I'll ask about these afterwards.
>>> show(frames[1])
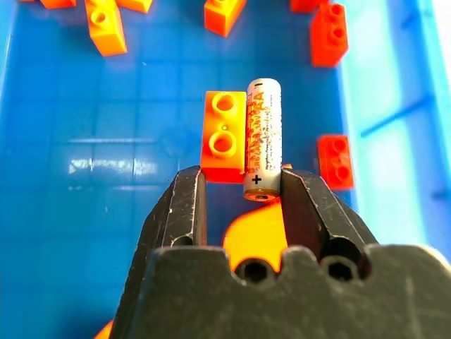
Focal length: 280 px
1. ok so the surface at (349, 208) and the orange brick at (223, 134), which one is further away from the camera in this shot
orange brick at (223, 134)
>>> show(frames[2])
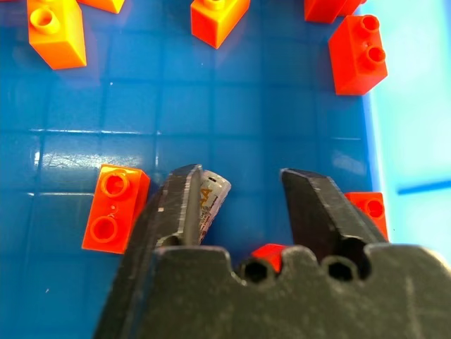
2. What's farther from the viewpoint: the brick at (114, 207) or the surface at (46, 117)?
surface at (46, 117)
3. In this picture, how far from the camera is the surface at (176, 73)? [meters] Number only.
0.130
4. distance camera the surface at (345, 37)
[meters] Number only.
0.125
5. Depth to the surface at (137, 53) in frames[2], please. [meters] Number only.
0.130
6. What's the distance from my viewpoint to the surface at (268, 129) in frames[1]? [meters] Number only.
0.107
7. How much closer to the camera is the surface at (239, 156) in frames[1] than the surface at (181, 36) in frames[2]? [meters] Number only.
0.034
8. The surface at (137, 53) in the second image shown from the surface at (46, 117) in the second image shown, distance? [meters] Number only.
0.049
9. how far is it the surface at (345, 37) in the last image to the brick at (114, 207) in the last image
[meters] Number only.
0.122
